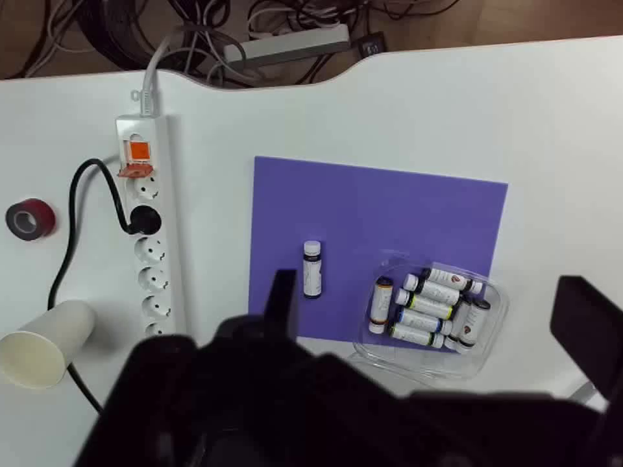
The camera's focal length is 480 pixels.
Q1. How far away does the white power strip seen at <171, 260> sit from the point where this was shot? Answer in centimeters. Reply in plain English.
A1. The camera sees the white power strip seen at <171, 260> at a depth of 64.0cm.

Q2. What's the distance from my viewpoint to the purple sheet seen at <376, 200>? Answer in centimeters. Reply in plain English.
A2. In camera coordinates, the purple sheet seen at <376, 200> has a depth of 61.5cm.

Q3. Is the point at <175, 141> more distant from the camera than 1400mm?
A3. No

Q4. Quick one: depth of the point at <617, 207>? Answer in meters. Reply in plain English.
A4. Along the camera's viewing axis, the point at <617, 207> is 0.593m out.

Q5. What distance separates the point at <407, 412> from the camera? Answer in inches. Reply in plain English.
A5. Measured from the camera, the point at <407, 412> is 3.1in away.

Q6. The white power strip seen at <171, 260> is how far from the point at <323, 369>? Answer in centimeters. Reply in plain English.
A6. Between the point at <323, 369> and the white power strip seen at <171, 260>, the distance is 57.7cm.

